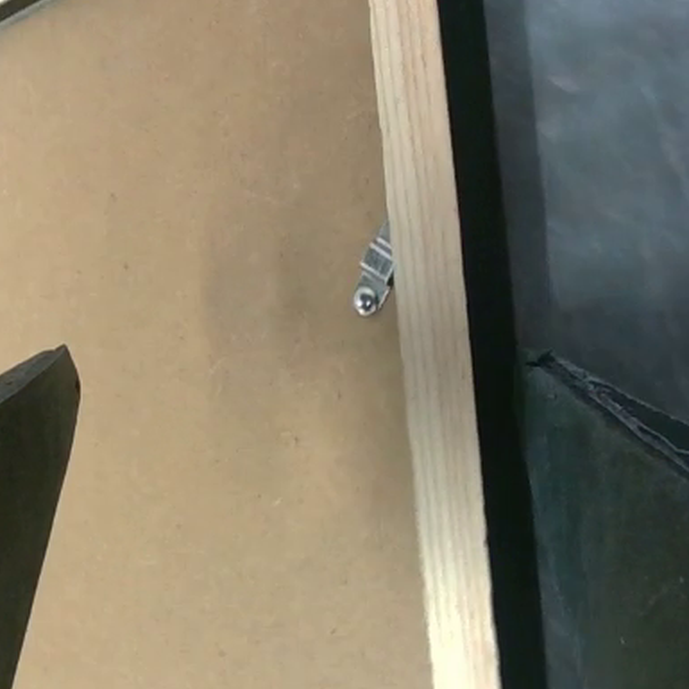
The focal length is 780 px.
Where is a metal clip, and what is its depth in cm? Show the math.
Position in the image: (374, 283)
Edges: (367, 315), (387, 222)
Span in pixels = √((387 - 367)² + (315 - 222)²) = 95 px
Physical span ≈ 2.1 cm
Depth = focal length × physical span / span in pixels = 780 × 2.1 / 95 = 17.2 cm
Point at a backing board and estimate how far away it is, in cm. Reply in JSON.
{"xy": [138, 217], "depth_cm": 21.9}
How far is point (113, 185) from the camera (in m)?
0.23
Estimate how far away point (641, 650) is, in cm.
9.4
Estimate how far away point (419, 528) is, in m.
0.16
